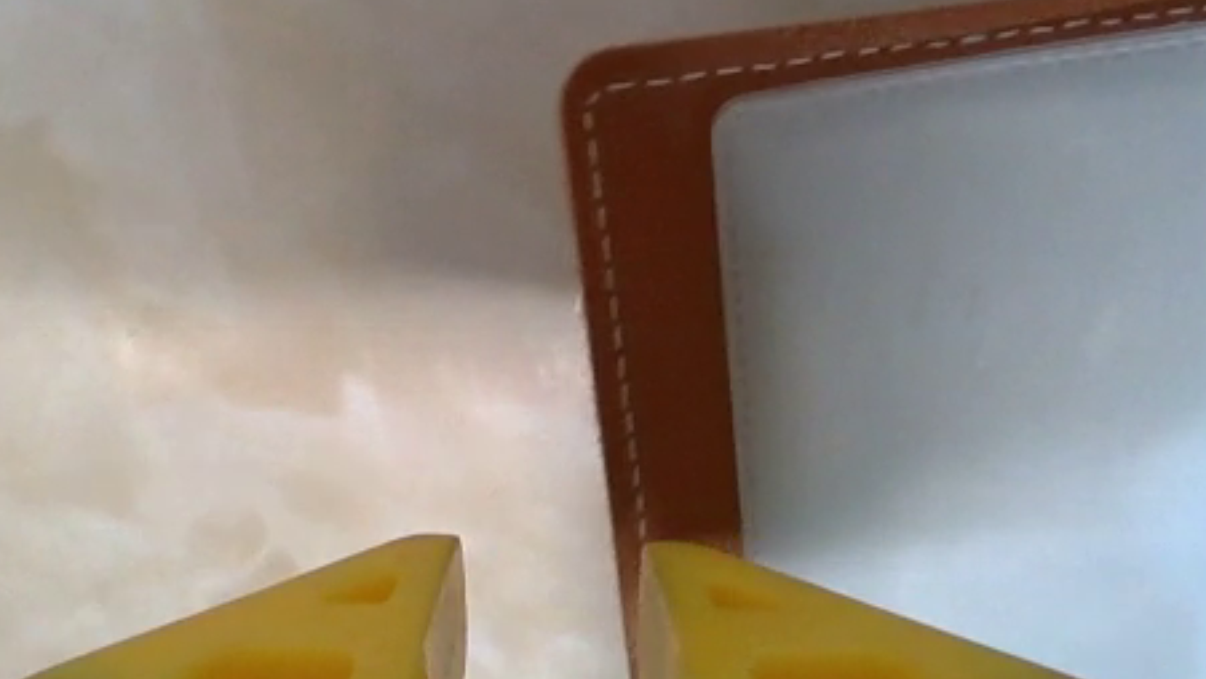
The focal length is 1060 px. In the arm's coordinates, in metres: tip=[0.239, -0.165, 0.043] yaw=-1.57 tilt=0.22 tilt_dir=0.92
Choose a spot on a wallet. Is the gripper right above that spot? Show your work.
Wallet: at (656, 332)
Where the gripper would land: (602, 405)
Gap right in the picture ~ 0.006 m
Gap up in the picture ~ 0.016 m
Picture right, in the arm's axes = (cos(yaw), sin(yaw)) = (cos(-1.57), sin(-1.57)) = (0.001, -1.000)
Picture up, in the arm's axes = (-sin(yaw), cos(yaw)) = (1.000, 0.001)
Move = gap right * picture right + gap up * picture up = 0.006 * (0.001, -1.000) + 0.016 * (1.000, 0.001) = (0.016, -0.006) m
Goal = tip + move = (0.239, -0.165) + (0.016, -0.006) = (0.255, -0.171) m
Distance to move = sqrt(0.016**2 + (-0.006)**2) = 0.017 m
Lined up (within 0.02 m)? 0.017 < 0.02, so yes
